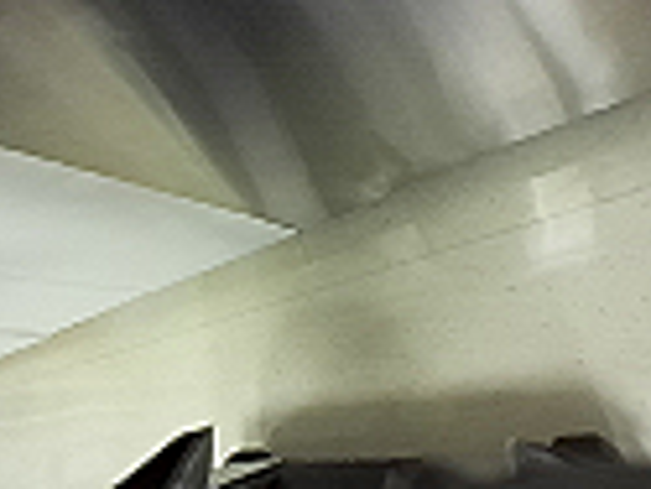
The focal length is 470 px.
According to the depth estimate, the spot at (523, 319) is thirty inches from the camera.
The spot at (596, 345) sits twenty-eight inches from the camera.
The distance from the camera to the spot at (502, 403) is thirty inches.
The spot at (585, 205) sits thirty inches from the camera.
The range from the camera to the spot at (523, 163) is thirty-two inches.
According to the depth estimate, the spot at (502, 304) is thirty-one inches from the camera.
